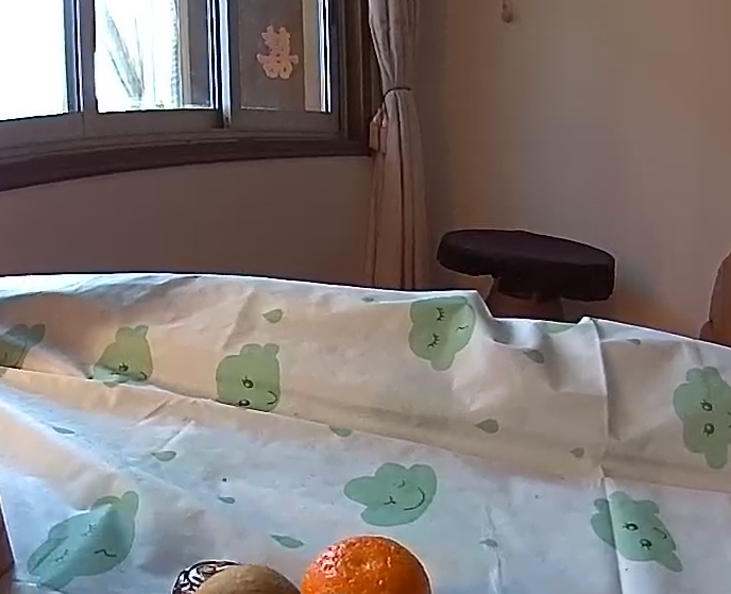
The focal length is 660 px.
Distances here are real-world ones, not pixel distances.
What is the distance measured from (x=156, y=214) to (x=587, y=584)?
5.049ft

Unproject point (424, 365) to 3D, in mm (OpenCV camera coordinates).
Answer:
(36, 40, 392)

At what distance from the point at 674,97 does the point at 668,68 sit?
0.106 m

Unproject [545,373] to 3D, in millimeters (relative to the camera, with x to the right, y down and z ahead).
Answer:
(107, 41, 374)

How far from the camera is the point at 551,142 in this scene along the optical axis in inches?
94.27

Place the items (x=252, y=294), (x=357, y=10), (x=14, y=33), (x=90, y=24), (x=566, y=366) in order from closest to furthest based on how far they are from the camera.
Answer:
1. (x=566, y=366)
2. (x=252, y=294)
3. (x=14, y=33)
4. (x=90, y=24)
5. (x=357, y=10)

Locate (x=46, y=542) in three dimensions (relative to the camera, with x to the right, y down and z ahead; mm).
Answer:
(-138, 104, 245)

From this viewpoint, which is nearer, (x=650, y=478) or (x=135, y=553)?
(x=135, y=553)

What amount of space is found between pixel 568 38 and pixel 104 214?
70.94 inches

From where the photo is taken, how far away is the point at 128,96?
161.7cm

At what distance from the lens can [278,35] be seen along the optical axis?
7.013 feet

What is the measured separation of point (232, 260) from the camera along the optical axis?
1.882m

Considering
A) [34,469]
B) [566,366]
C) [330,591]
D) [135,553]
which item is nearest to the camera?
[330,591]

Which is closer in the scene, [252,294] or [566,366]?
[566,366]

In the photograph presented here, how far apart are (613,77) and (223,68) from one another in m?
1.386

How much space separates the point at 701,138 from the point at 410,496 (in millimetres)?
2271

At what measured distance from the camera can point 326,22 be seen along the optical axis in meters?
2.247

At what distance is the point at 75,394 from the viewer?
1.260 feet

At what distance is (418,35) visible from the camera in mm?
2406

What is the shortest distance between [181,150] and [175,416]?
1.418 metres

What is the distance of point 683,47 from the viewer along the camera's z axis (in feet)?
6.770

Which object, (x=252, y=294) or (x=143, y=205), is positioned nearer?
(x=252, y=294)

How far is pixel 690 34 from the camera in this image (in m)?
2.040
